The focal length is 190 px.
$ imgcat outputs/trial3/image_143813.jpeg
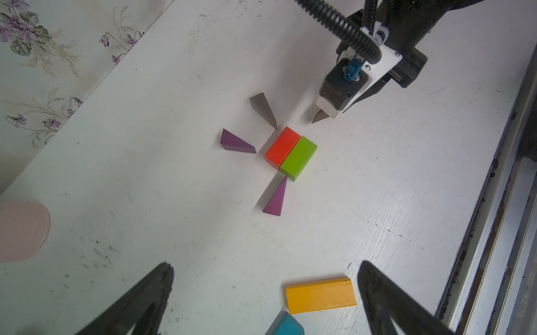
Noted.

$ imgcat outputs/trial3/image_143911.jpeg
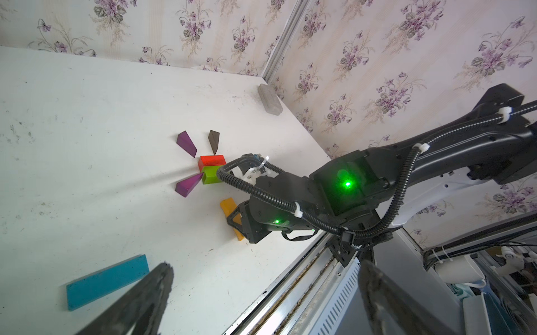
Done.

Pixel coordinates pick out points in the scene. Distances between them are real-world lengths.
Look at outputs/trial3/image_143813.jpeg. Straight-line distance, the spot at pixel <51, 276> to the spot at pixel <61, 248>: 3.9 cm.
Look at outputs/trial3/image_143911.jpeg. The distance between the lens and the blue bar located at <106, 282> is 26.6 cm.
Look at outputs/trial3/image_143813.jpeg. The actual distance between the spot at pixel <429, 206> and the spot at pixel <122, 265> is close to 48.4 cm.
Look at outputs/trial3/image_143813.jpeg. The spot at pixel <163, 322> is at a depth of 27.5 cm.
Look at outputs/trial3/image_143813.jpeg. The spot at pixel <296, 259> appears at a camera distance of 28.1 cm.
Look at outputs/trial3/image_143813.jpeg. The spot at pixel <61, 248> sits 31.6 cm from the camera.
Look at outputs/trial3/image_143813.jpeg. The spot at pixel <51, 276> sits 30.6 cm from the camera.
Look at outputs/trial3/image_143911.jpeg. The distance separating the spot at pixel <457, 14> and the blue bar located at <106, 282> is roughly 100.6 cm.
